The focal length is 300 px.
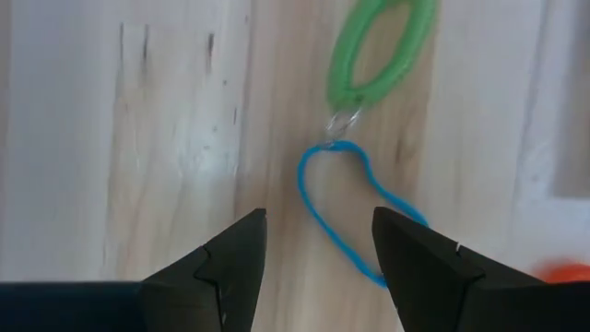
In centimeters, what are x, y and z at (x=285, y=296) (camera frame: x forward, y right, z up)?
(13.0, -0.5, -5.6)

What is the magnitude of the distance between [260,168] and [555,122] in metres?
0.128

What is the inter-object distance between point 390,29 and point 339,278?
0.107m

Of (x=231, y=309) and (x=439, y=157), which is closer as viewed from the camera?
(x=231, y=309)

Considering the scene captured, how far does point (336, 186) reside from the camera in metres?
0.127

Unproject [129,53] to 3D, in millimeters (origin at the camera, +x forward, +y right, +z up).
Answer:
(121, -68, 47)

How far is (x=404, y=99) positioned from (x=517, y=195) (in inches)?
2.60

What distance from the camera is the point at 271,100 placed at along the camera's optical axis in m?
0.124

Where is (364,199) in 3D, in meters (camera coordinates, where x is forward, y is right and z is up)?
(0.128, 0.029, -0.013)

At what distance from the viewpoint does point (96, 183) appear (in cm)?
12.4

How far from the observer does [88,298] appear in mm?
34

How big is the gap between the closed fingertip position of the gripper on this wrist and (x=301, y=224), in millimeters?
20

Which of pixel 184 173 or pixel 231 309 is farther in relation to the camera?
pixel 184 173

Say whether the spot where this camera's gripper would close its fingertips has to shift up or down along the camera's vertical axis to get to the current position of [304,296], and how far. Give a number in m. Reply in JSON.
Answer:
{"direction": "down", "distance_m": 0.037}

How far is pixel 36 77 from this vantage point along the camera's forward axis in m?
0.121

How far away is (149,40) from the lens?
12.1 centimetres

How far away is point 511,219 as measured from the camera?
0.426ft

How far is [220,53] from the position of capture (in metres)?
0.122

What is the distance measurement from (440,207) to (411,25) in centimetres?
7.8

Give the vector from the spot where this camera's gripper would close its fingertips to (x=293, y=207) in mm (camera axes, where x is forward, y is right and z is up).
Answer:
(17, -12, 2)

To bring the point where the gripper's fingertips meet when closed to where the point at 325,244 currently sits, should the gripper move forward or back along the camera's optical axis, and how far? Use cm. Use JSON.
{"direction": "forward", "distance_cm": 1.9}

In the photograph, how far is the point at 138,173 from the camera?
0.124 m

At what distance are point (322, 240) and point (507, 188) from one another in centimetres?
8.4

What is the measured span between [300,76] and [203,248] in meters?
0.081

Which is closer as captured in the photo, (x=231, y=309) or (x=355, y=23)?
(x=231, y=309)
